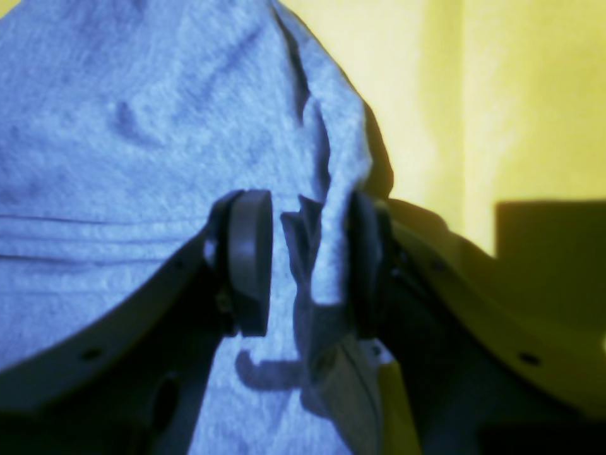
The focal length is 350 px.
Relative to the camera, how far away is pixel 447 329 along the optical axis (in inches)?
2.67

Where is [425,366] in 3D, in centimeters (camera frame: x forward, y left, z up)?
(7.7, -2.8, -3.1)

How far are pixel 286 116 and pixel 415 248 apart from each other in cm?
6.9

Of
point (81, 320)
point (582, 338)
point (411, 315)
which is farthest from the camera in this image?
point (81, 320)

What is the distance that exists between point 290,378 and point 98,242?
0.11 meters

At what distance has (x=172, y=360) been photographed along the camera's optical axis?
70 mm

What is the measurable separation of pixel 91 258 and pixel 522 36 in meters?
0.21

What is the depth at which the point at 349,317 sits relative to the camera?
9.7cm

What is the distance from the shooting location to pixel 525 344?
5.9 centimetres

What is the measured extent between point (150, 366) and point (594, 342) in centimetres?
13.8

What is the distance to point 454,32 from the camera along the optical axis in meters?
0.14

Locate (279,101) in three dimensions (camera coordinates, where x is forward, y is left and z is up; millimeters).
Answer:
(127, 9, 46)

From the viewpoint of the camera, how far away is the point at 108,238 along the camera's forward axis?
16.1 centimetres

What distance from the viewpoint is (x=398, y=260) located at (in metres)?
0.09

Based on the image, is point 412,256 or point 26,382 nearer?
point 26,382

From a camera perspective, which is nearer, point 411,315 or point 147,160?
point 411,315

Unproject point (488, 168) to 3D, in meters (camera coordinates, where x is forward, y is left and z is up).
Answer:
(0.130, -0.070, 0.022)

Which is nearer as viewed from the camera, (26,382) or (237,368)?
(26,382)

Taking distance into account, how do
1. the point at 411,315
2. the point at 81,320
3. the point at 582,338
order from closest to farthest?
the point at 411,315, the point at 582,338, the point at 81,320

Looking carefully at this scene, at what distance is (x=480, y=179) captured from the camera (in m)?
0.13

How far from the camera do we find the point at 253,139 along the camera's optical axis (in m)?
0.14

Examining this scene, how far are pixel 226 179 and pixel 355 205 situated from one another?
6.6 centimetres

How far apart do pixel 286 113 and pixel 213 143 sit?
3.4cm
